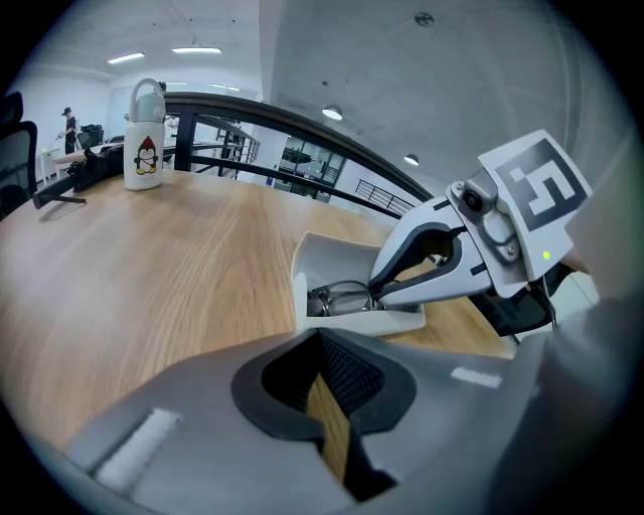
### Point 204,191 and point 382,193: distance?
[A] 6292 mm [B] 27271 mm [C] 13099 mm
A

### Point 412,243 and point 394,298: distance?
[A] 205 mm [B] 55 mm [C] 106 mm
B

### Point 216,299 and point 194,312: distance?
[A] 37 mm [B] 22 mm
B

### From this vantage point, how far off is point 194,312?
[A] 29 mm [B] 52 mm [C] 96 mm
C

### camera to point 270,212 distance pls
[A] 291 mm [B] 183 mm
A

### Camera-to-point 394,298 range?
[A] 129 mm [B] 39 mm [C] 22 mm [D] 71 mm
A

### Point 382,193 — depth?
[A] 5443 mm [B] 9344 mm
A

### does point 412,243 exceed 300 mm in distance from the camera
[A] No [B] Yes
A

